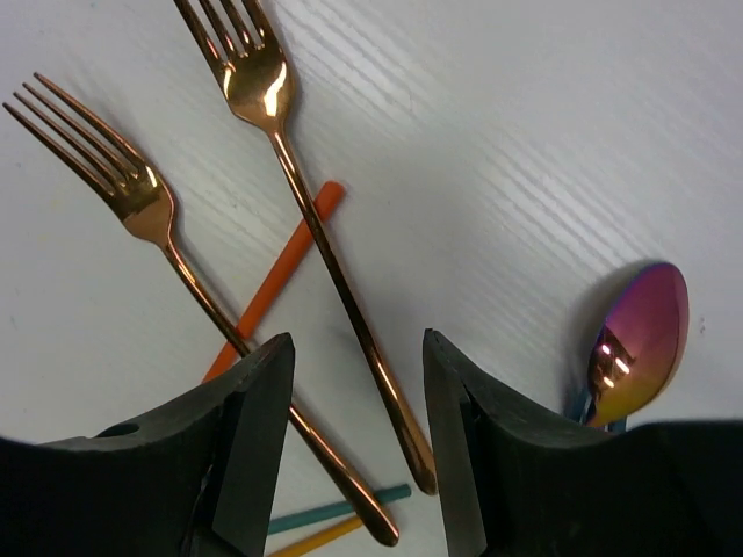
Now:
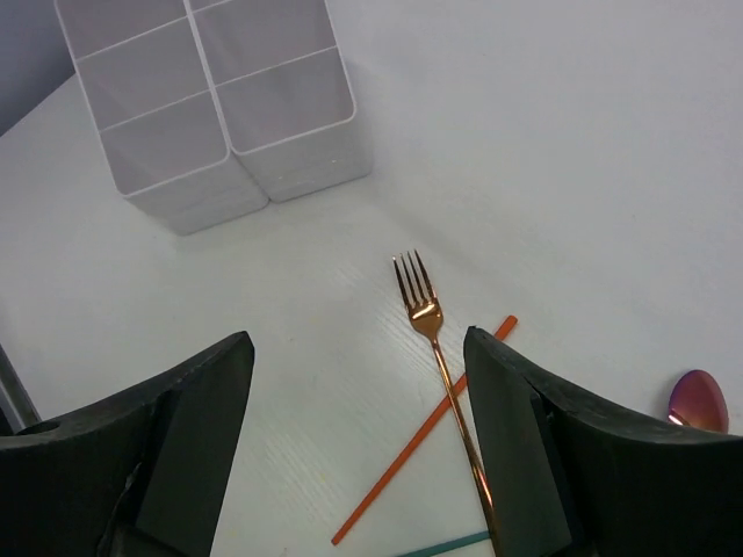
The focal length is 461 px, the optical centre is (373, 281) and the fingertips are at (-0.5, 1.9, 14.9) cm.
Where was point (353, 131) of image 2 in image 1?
out of view
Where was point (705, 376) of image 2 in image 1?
[672, 274]
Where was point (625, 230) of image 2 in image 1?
out of view
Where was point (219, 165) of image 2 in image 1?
out of view
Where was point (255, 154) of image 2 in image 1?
out of view
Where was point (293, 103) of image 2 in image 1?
out of view
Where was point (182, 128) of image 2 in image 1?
out of view
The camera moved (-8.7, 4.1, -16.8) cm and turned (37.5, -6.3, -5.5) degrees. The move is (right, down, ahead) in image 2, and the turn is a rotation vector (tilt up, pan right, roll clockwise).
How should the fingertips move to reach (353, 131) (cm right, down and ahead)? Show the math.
In image 1: out of view, so can't triangulate
Depth ≈ 32.9 cm
Right of the camera = (x - centre x) * depth / focal length = (353 - 373) * 32.9 / 461 = -1.4 cm
Down from the camera = (y - centre y) * depth / focal length = (131 - 281) * 32.9 / 461 = -10.7 cm
From the fingertips = (right, down, depth) - fingertips = (-1.4, -10.7, 32.9) - (-0.5, 1.9, 14.9) = (-0.9, -12.6, 18.0) cm
If I closed now, would that point be between the fingertips? no
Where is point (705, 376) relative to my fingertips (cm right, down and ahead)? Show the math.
In image 1: (672, 274)
Lens distortion: small
Without the rotation = (672, 274) rotated by (-37.5, 6.3, 5.5) degrees = (837, 692)
Shift in y = 692 - 376 = 316 px
Pixels from centre = 692 - 281 = 411 px
Depth = (focal length * move down - pixels from centre * move ahead) / shift = (461 * 4.1 - 411 * (-16.8)) / 316 = (1890.1 - (-6904.8)) / 316 = 8794.9 / 316 = 27.8 cm
Right of the camera ≈ 20.3 cm
Down from the camera ≈ 5.8 cm
From the fingertips = (right, down, depth) - fingertips = (20.3, 5.8, 27.8) - (-0.5, 1.9, 14.9) = (20.8, 3.9, 12.9) cm
If I closed now, would that point be between the fingertips? no
